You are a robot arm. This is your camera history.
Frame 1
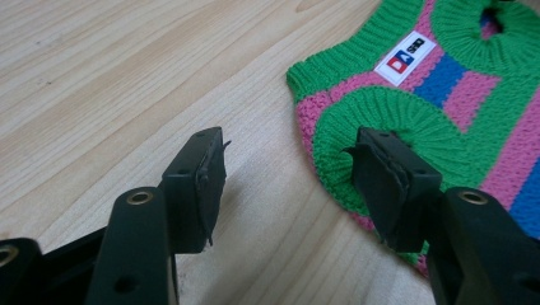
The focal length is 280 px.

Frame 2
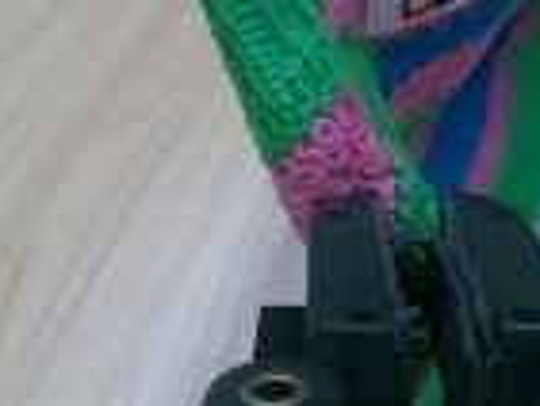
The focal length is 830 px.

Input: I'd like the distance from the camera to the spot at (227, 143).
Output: 24.1 cm.
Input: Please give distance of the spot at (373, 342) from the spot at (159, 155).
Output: I get 17.3 cm.
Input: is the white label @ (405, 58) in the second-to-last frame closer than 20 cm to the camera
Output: Yep.
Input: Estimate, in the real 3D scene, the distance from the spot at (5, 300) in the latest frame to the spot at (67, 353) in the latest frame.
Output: They're about 2.7 cm apart.
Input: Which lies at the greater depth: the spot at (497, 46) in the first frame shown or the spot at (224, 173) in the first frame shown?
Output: I'd go with the spot at (497, 46) in the first frame shown.
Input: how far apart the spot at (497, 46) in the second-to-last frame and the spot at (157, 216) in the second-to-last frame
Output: It comes to 17.9 cm.
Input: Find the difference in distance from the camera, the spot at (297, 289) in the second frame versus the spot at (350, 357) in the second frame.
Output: Something like 12.5 cm.
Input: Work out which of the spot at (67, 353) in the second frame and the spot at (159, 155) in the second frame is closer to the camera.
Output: The spot at (67, 353) in the second frame is closer.
